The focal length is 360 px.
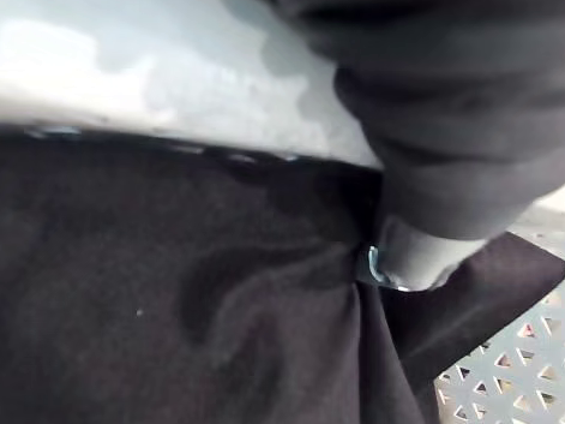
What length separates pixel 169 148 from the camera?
9.2 cm

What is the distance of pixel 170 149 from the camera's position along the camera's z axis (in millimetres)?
92

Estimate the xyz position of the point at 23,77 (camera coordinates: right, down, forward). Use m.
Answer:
(-0.046, -0.024, 0.062)

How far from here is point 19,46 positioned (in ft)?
0.197

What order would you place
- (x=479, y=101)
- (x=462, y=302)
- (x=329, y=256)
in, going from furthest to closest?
(x=462, y=302)
(x=329, y=256)
(x=479, y=101)

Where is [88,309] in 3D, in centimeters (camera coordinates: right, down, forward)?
(-5.0, 2.5, 9.1)

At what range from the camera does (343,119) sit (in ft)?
0.267

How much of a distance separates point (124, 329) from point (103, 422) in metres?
0.022

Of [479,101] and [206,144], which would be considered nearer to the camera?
[479,101]

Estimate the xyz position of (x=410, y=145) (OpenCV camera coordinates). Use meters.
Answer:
(0.024, -0.013, 0.071)

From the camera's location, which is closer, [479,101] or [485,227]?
[479,101]

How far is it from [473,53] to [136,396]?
3.94 inches

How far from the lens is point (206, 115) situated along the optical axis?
0.077m

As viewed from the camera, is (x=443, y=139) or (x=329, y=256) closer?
(x=443, y=139)

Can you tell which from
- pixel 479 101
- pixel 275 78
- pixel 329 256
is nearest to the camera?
pixel 479 101

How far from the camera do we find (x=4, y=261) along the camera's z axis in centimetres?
8.6

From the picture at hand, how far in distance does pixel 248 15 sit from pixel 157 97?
0.078ft

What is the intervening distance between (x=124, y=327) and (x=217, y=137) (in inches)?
2.14

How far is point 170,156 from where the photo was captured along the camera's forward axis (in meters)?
0.092

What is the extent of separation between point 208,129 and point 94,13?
2.9 centimetres

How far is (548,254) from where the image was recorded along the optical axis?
132mm

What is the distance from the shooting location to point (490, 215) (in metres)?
0.090

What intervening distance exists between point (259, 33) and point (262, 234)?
0.047m
